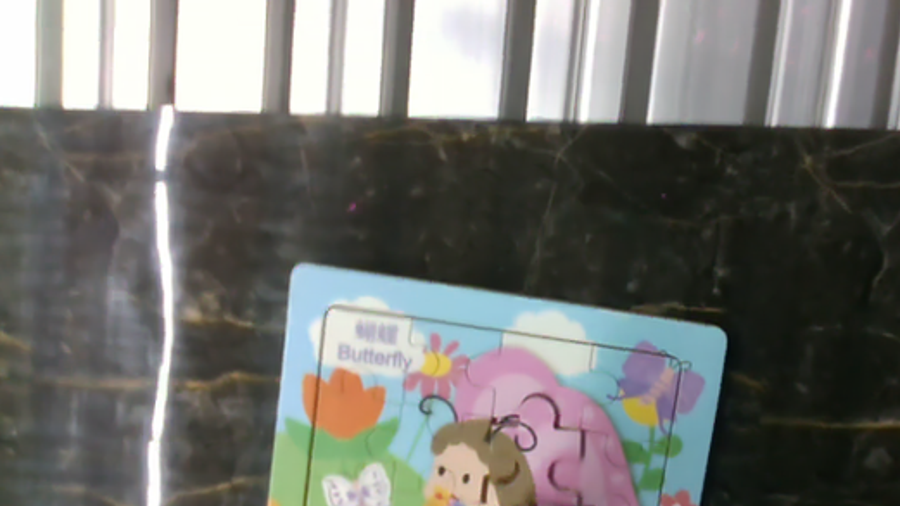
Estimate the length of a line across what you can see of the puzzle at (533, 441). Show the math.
True span ≈ 14.7 cm
Endpoints: (278, 415), (705, 459)
Span in pixels = √((705 − 278)² + (459 − 415)²) = 429 px
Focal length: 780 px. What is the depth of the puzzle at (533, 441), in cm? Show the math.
Depth = focal length × true span ÷ span in pixels = 780 × 14.7 ÷ 429 = 26.7 cm
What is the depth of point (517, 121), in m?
0.257
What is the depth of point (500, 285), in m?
0.264
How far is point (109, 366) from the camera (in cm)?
27.6
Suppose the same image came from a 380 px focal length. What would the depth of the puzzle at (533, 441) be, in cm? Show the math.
Depth = focal length × true span ÷ span in pixels = 380 × 14.7 ÷ 429 = 13.0 cm
